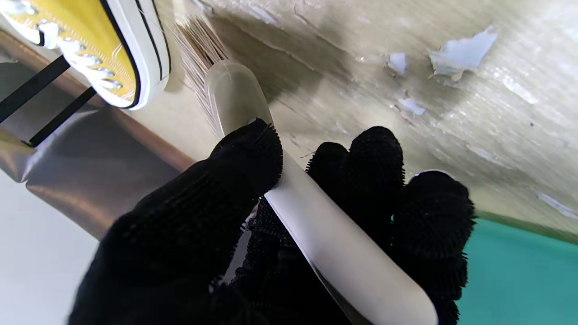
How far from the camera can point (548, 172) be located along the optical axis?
105mm

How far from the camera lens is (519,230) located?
13.9 cm

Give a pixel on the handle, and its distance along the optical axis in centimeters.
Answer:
[311, 217], 8.9 centimeters

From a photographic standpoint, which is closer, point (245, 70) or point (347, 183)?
point (347, 183)

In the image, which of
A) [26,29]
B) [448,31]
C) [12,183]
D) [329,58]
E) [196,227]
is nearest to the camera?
[196,227]

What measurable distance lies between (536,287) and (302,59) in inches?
6.65

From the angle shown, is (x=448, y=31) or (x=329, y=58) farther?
(x=329, y=58)

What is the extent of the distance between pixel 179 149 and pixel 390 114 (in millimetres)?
433

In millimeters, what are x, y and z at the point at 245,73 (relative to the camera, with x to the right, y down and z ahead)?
(-21, -55, 138)

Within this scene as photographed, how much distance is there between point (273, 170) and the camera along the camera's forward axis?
0.292ft

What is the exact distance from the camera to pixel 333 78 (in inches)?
5.08

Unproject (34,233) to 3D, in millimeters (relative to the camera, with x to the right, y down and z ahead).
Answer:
(-412, 101, 405)

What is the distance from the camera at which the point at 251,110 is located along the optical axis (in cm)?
13.9

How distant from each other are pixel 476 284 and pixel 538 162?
7.2 cm

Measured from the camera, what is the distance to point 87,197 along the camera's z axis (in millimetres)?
438

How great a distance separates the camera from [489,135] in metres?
0.106

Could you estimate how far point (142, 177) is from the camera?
18.39 inches

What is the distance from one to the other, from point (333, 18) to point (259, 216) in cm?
9.2
